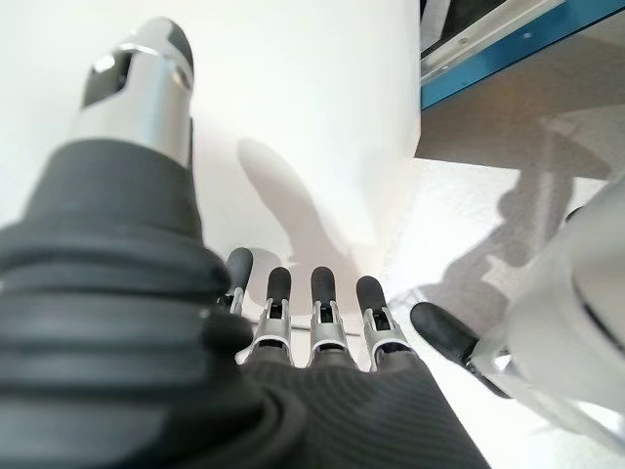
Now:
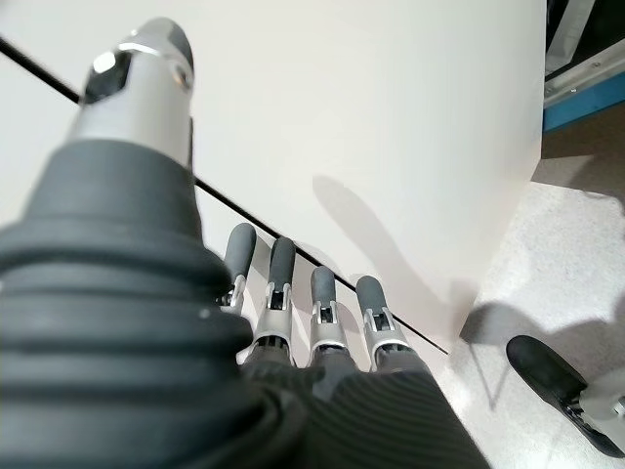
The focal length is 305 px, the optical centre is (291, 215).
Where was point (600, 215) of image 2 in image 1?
[470, 183]
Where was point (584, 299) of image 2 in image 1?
[466, 259]
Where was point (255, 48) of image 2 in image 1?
out of view
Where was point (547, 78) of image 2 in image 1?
[422, 55]
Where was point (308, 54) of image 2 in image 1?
out of view
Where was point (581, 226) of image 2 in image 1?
[457, 194]
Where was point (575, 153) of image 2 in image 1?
[447, 129]
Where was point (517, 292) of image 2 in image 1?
[413, 262]
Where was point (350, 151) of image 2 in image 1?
[221, 128]
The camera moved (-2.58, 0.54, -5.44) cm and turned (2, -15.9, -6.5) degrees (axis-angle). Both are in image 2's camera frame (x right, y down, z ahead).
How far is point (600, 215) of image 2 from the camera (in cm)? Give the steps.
In image 1: (470, 183)
Lens distortion: too large to triangulate
Depth by eye ≈ 53.1 cm
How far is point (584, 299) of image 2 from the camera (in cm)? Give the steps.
In image 1: (466, 259)
Lens distortion: too large to triangulate
Depth by eye ≈ 49.4 cm
